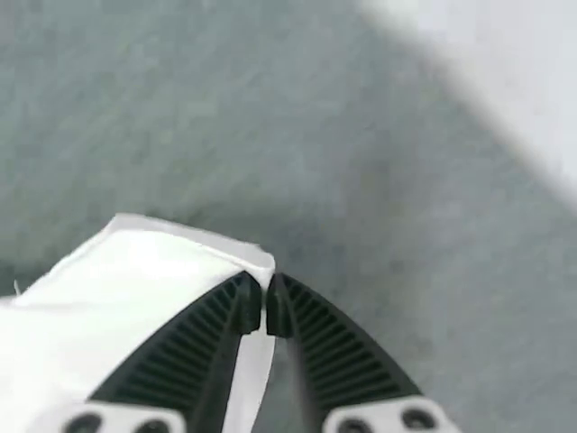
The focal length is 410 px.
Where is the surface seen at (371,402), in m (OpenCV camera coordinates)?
(0.015, 0.036, 0.079)

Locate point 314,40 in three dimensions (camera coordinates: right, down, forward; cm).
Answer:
(1.0, -9.8, 22.6)

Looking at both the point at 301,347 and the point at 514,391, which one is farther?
the point at 514,391

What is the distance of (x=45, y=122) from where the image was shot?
0.177 meters

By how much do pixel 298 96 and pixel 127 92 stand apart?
0.086m

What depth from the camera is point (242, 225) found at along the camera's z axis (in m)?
0.208

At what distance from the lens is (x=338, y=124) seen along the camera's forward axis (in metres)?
0.230

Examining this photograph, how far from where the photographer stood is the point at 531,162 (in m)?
0.287

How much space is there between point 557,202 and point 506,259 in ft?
0.216

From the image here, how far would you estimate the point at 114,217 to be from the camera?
18.5 cm

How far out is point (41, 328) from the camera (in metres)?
0.152

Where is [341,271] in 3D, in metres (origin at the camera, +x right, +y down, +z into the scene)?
(0.025, 0.030, 0.227)

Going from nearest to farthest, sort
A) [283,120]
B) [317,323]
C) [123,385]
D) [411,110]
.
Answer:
[123,385]
[317,323]
[283,120]
[411,110]

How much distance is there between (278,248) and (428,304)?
103mm

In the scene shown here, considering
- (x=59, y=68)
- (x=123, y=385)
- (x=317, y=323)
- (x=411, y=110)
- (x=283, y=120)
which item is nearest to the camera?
(x=123, y=385)

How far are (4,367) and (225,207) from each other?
110mm

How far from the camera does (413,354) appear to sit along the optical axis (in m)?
0.243

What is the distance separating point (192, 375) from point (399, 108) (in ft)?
0.674

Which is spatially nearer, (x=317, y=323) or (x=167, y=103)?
(x=317, y=323)

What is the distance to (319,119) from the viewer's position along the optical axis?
22.6 cm

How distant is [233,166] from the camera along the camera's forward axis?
207 millimetres

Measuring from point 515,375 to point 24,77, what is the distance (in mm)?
325

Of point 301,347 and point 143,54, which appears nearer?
point 301,347
